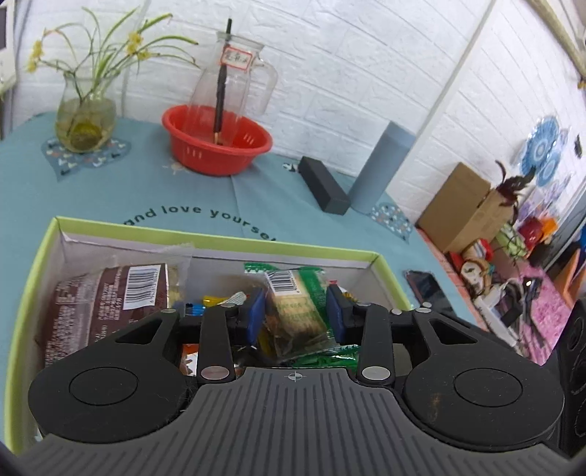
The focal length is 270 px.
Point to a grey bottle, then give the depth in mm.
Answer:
(381, 172), 478 mm

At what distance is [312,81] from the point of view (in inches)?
19.02

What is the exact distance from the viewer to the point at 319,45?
434mm

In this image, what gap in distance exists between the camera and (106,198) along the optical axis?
0.27 meters

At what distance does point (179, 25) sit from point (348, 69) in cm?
33.7

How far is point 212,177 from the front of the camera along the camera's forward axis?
403 mm

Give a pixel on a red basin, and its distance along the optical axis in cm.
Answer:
(216,147), 34.4 cm

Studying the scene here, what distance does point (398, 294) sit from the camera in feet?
0.74

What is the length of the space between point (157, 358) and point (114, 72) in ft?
1.37

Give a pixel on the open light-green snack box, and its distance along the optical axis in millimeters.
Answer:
[220, 240], 187 millimeters

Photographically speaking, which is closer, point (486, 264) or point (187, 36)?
point (187, 36)

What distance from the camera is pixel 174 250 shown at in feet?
0.58

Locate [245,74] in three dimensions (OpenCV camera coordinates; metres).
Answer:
(-0.081, -0.238, 0.366)

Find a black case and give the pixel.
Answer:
(322, 187)

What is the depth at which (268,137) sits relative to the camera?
448mm

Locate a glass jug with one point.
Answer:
(234,81)

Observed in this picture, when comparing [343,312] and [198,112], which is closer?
[343,312]

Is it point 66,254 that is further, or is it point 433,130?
point 433,130

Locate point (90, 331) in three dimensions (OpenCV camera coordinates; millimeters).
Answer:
(-104, 51, 100)

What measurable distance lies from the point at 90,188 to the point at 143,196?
0.250 ft

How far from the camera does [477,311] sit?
1.995 feet

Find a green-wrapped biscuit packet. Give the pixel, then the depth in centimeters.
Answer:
(295, 308), 15.3 centimeters

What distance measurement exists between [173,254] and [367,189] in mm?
399
